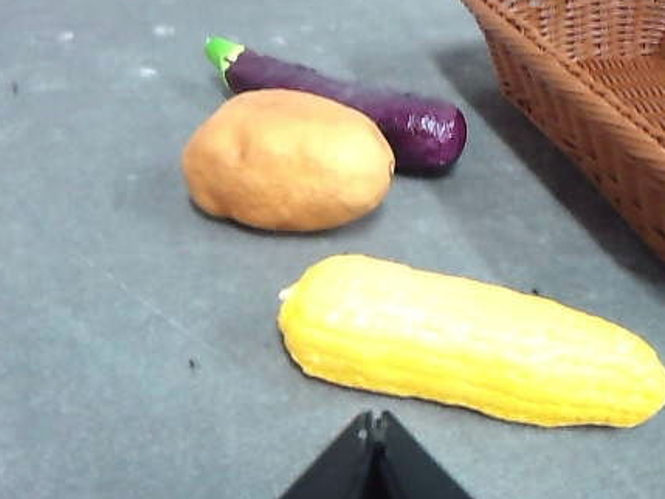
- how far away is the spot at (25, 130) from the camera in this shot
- 39.6cm
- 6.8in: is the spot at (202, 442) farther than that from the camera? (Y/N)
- Y
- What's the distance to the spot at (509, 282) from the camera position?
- 30.4cm
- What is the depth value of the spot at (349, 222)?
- 31.6cm
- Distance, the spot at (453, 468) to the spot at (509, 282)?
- 10.4cm
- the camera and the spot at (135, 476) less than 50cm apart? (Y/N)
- Y
